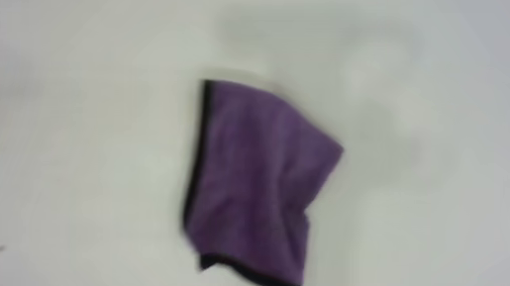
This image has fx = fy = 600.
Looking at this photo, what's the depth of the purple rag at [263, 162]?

Roughly 40.4 cm.

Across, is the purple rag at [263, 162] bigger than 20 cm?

No.

